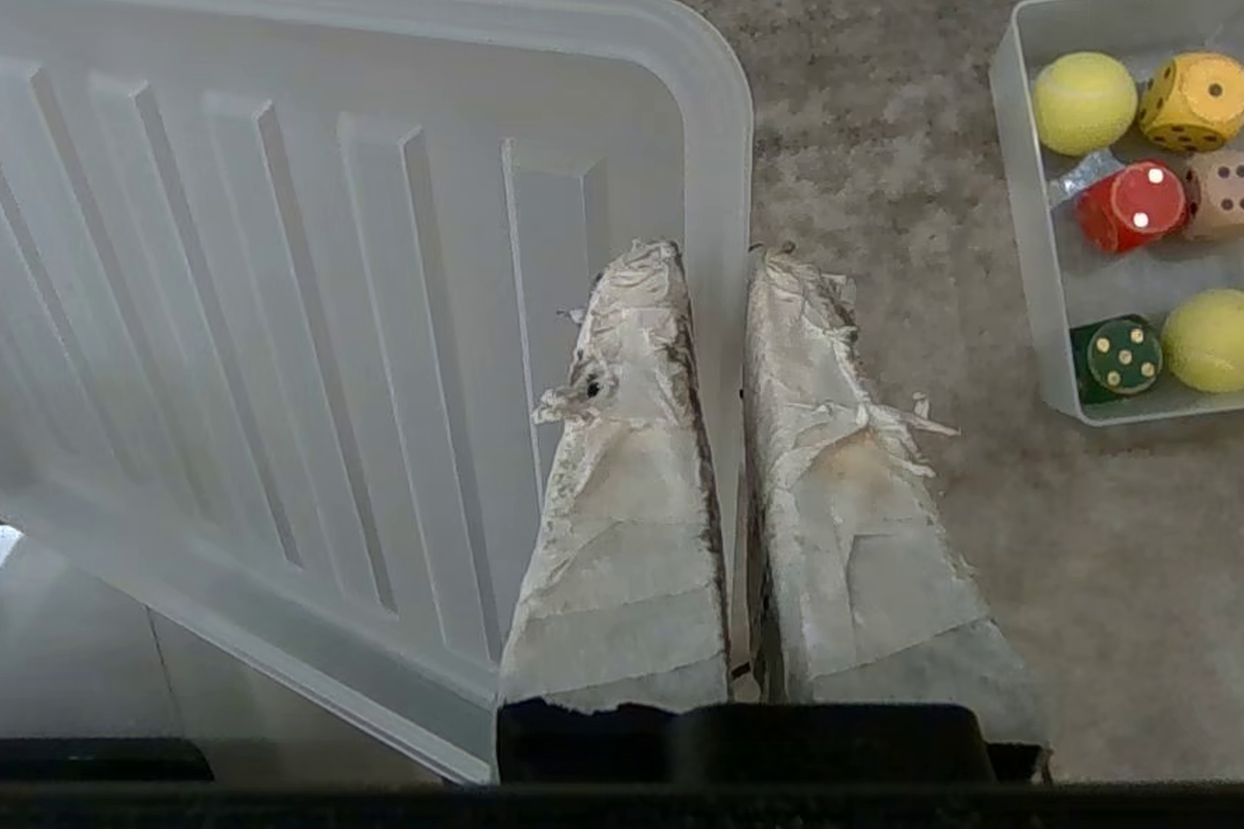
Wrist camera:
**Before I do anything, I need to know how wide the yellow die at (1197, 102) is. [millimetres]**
62 mm

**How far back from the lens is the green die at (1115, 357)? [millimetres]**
565 mm

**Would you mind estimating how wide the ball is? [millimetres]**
63 mm

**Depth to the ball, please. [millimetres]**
572 mm

